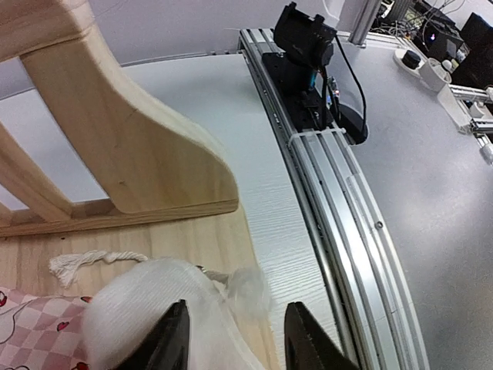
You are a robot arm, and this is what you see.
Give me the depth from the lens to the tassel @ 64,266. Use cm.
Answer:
Roughly 19.1 centimetres from the viewpoint.
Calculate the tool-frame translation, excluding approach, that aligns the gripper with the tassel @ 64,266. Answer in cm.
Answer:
Shift 15.7 centimetres left and 6.4 centimetres down.
